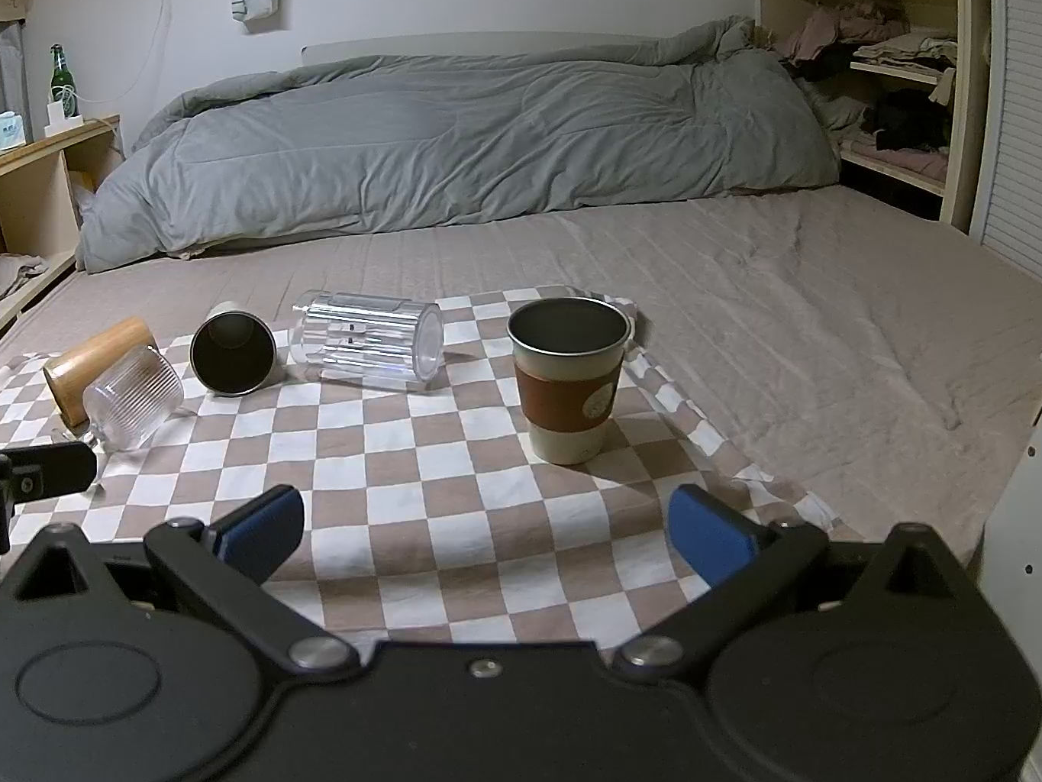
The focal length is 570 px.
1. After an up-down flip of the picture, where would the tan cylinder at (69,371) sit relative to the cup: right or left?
left
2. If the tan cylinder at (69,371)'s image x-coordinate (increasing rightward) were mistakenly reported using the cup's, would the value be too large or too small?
too large
